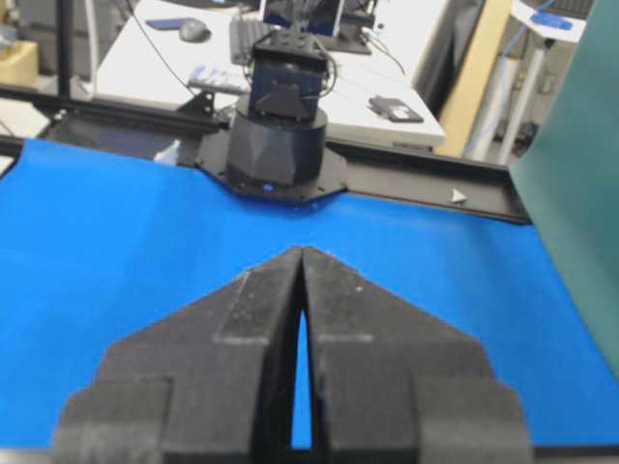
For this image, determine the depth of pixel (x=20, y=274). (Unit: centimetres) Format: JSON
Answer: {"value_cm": 57.1}
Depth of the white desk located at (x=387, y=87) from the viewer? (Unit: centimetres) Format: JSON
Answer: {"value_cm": 137.0}
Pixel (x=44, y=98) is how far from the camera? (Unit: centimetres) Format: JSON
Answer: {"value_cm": 89.8}
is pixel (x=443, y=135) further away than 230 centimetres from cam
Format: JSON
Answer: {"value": false}
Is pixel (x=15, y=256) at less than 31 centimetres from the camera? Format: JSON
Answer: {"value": false}
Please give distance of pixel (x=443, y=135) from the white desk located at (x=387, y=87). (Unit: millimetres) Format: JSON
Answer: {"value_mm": 230}
